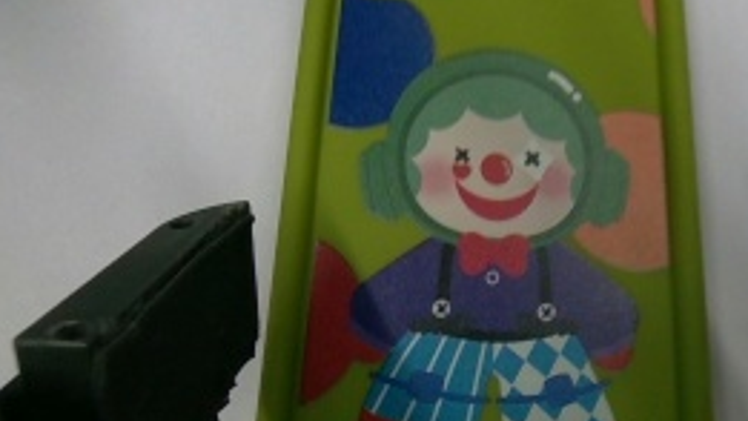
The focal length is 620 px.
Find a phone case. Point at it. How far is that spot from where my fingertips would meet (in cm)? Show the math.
Where the fingertips would meet: pixel (512, 231), depth: about 11.2 cm
Phone case: pixel (488, 376), depth: about 10.6 cm
Forward = object depth - fingertip depth = 10.6 - 11.2 = -0.6 cm
Right of the fingertips: about -0.5 cm
Down from the fingertips: about 2.5 cm
Distance = sqrt(forward^2 + right^2 + down^2) = sqrt((-0.6)^2 + (-0.5)^2 + 2.5^2) = 2.6 cm
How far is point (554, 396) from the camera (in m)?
0.106
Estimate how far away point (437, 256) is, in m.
0.112
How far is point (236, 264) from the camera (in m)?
0.084
